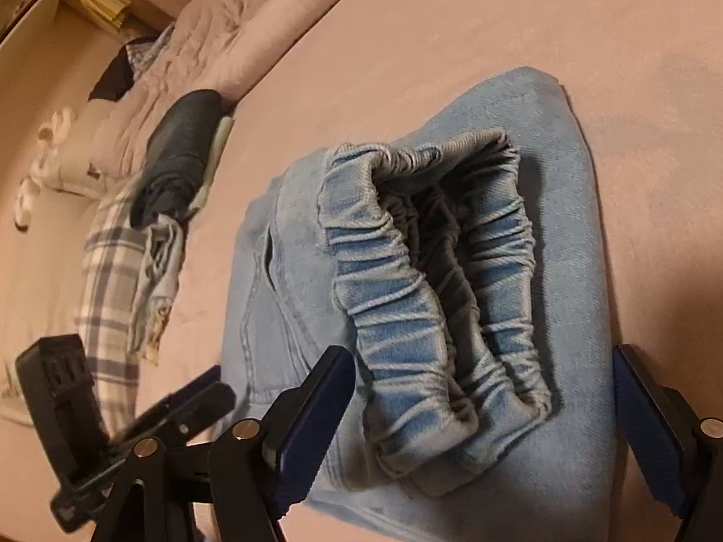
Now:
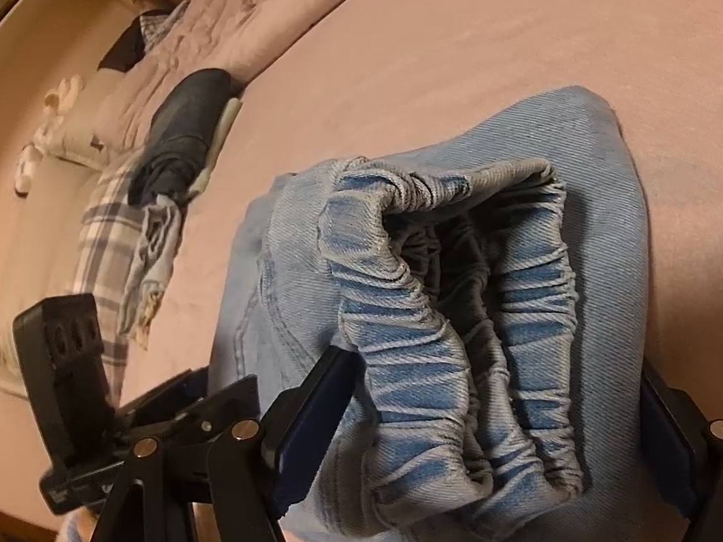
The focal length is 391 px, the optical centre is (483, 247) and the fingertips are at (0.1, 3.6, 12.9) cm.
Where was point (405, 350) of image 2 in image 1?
[387, 308]
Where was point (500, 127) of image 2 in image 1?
[462, 108]
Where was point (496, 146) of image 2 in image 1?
[460, 124]
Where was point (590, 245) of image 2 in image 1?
[545, 199]
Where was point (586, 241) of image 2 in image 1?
[541, 196]
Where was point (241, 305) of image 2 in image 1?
[245, 296]
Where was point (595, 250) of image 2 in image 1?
[549, 203]
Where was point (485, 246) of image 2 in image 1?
[455, 208]
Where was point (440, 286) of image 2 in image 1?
[419, 248]
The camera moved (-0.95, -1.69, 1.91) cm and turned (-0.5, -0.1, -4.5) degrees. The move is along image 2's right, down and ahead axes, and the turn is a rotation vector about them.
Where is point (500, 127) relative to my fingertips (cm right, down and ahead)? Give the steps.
In image 1: (462, 108)
Lens distortion: small
Without the rotation = (462, 108) rotated by (0.5, 0.1, 4.5) degrees = (474, 103)
Shift in x = 474 − 500 = -26 px
Pixels from centre = 474 − 483 = -9 px
Depth = (focal length × move right − pixels from centre × move ahead) / shift = (391 × (-0.95) − (-9) × 1.91) / (-26) = (-371.45 − (-17.19)) / (-26) = -354.26 / (-26) = 13.6 cm
Right of the camera = (x − centre x) × depth / focal length = (500 − 483) × 13.6 / 391 = 0.6 cm
Down from the camera = (y − centre y) × depth / focal length = (127 − 247) × 13.6 / 391 = -4.2 cm
Offset = (right, down, depth) − fingertips = (0.6, -4.2, 13.6) − (0.1, 3.6, 12.9) = (0.5, -7.8, 0.7) cm
Would closing now pinch that exact spot? no
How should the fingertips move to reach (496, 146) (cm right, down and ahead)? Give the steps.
In image 1: (460, 124)
Lens distortion: too large to triangulate
Depth by eye ≈ 13.5 cm
Right of the camera = (x − centre x) × depth / focal length = (496 − 483) × 13.5 / 391 = 0.4 cm
Down from the camera = (y − centre y) × depth / focal length = (146 − 247) × 13.5 / 391 = -3.5 cm
Offset = (right, down, depth) − fingertips = (0.4, -3.5, 13.5) − (0.1, 3.6, 12.9) = (0.3, -7.1, 0.6) cm
Would closing now pinch that exact spot? no
